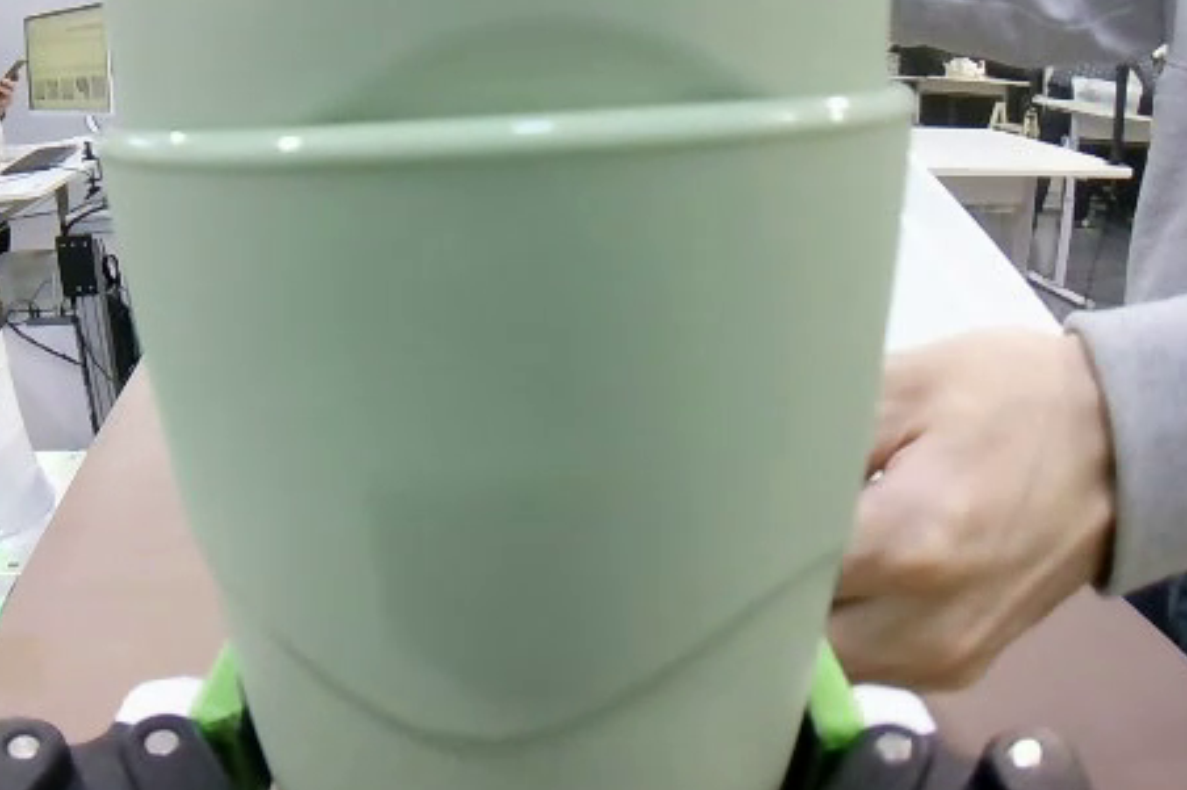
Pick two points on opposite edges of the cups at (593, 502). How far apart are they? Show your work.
Physical size ≈ 5.6 cm
Edge pixels: (195, 525), (856, 488)
Size in the image = √((856 - 195)² + (525 - 488)²) = 662 px
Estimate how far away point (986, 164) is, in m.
1.805
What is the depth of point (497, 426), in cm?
6.0
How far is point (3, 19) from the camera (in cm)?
545.2
